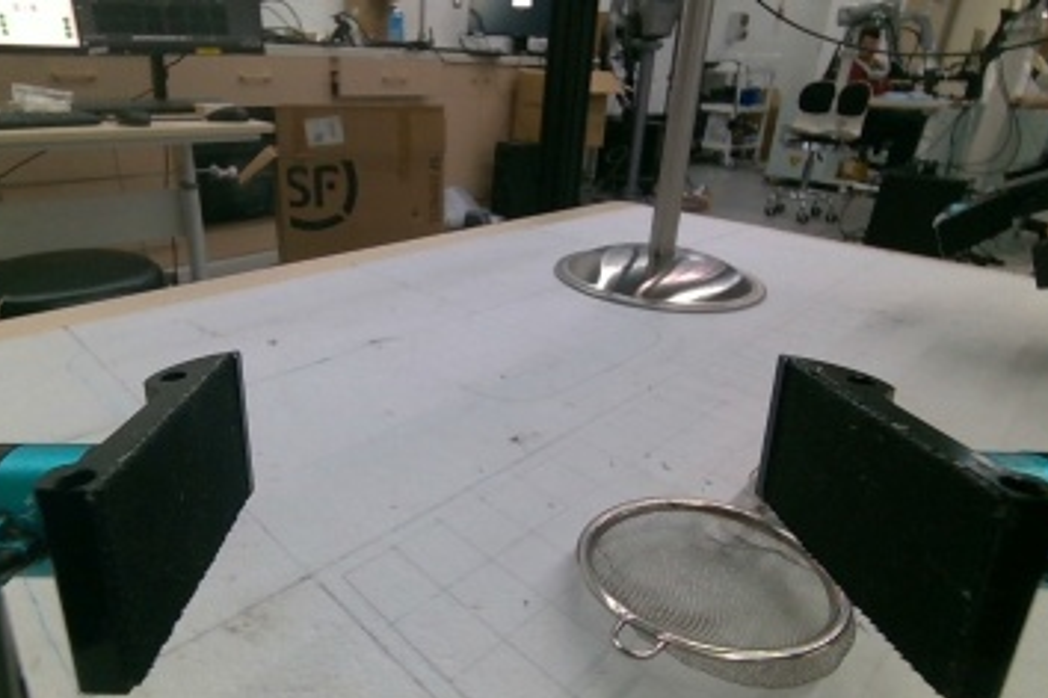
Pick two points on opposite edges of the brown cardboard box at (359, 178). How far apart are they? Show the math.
Real span ~ 49.3 cm
Endpoints: (279, 178), (442, 178)
Span in the image = 442 - 279 = 163 px
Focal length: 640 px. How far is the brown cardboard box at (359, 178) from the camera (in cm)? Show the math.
Depth = focal length * real span / span in the image = 640 * 49.3 / 163 = 193.6 cm
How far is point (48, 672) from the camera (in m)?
0.15
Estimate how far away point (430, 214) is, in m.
2.04
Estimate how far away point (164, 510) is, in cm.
7.5
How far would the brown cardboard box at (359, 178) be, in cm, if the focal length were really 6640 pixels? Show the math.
Depth = focal length * real span / span in the image = 6640 * 49.3 / 163 = 2008.3 cm
